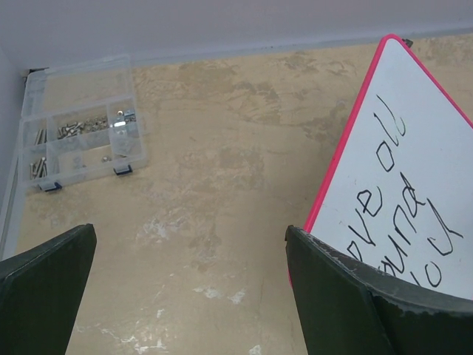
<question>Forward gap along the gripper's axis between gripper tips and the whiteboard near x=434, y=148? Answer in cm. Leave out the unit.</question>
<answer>21.3</answer>
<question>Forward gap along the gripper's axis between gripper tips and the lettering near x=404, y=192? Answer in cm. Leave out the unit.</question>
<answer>14.7</answer>
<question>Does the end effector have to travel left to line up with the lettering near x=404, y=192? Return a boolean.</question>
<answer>False</answer>
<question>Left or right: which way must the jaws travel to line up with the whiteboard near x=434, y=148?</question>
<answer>right</answer>
